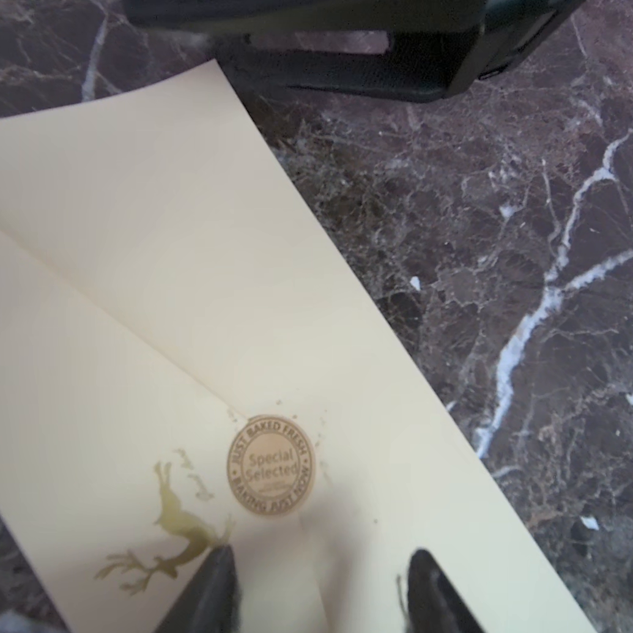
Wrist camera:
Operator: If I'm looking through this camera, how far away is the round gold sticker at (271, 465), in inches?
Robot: 3.8
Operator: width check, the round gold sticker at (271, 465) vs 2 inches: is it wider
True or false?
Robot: False.
